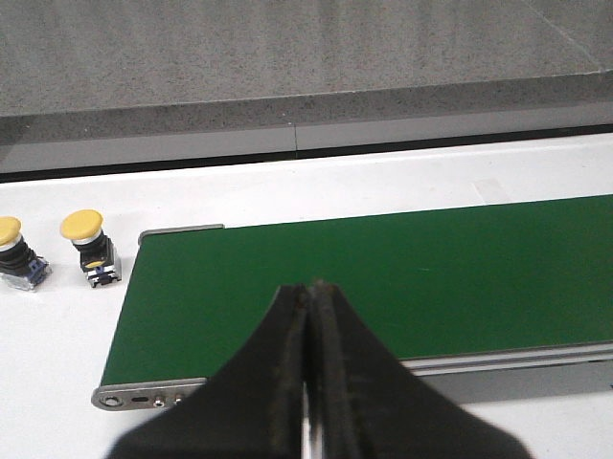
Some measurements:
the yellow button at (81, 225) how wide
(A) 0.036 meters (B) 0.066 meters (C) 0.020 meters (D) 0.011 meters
A
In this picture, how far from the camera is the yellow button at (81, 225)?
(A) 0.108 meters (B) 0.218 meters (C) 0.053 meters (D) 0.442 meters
D
